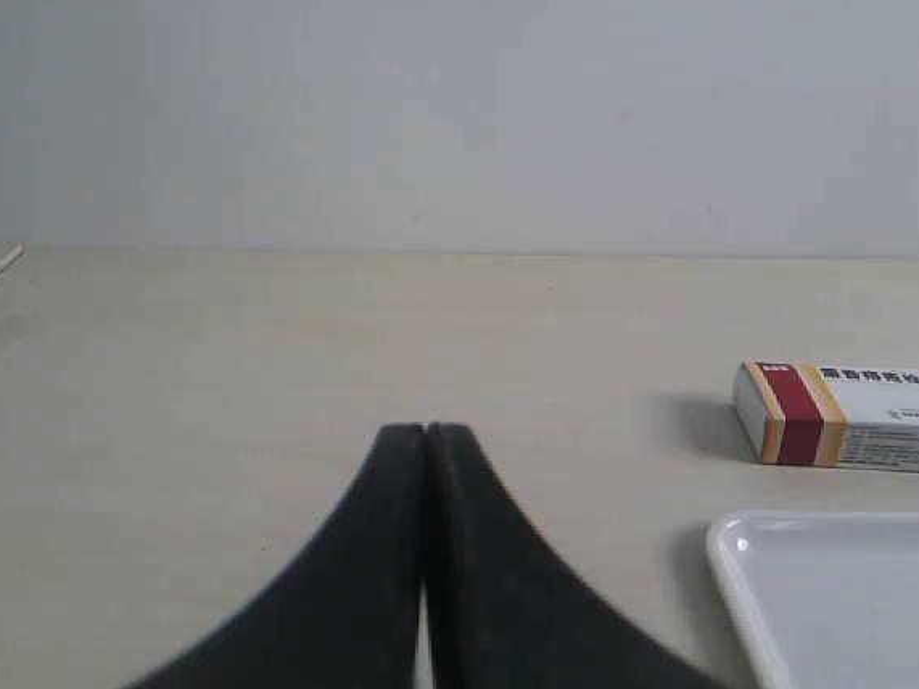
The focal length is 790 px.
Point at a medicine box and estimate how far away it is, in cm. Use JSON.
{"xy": [845, 417], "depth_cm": 44.3}
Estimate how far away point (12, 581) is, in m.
0.381
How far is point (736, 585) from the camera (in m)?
0.373
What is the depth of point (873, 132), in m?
0.670
